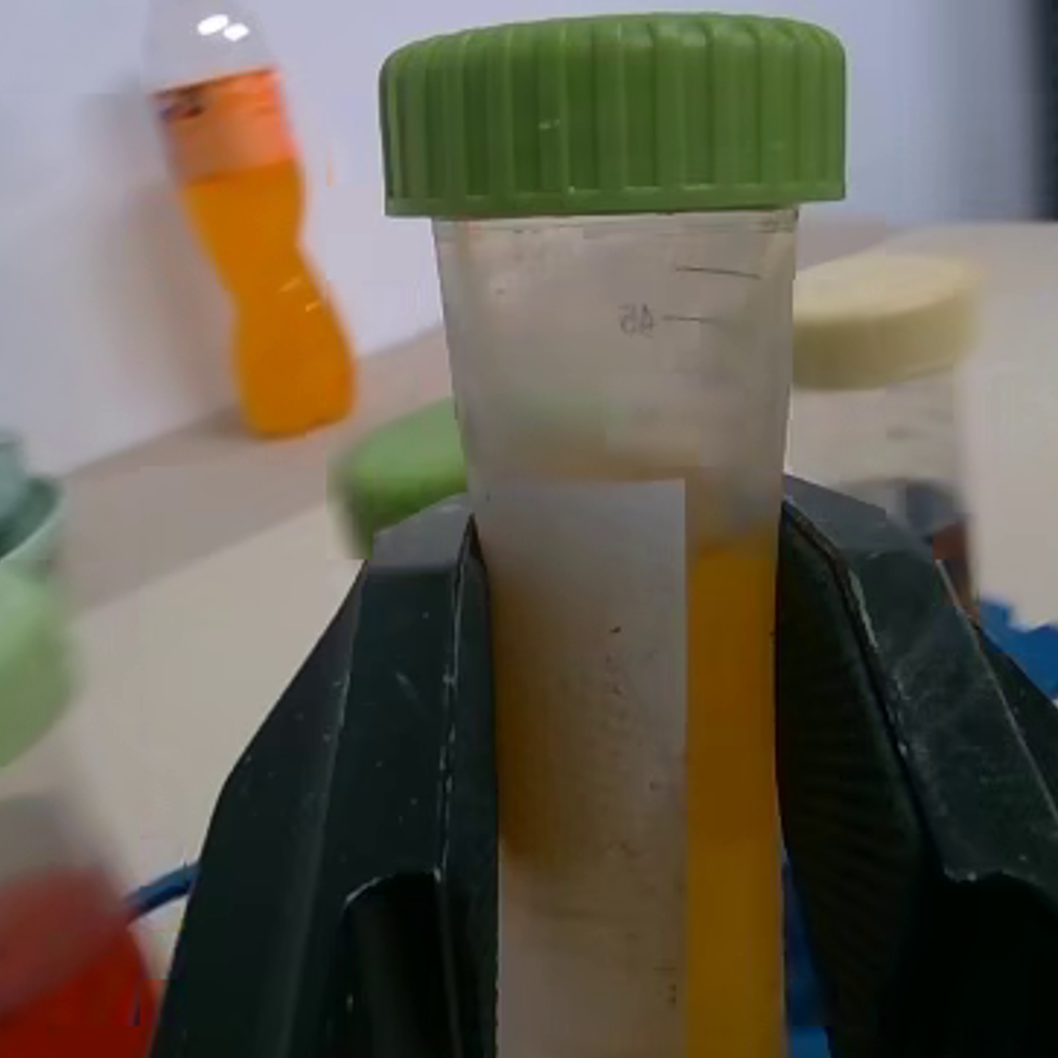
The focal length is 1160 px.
Question: Someone wants to drag the green cap at pixel (671, 112) to the cream cap at pixel (878, 319). Do they drag it right or left in the picture?
Answer: Right

Question: Is the green cap at pixel (671, 112) narrow enough relative to a 3 cm gripper opening?
Answer: Yes

Question: If the green cap at pixel (671, 112) stays put, does the cream cap at pixel (878, 319) need a nudge closer to the camera or farther from the camera to meet it?
Answer: Closer

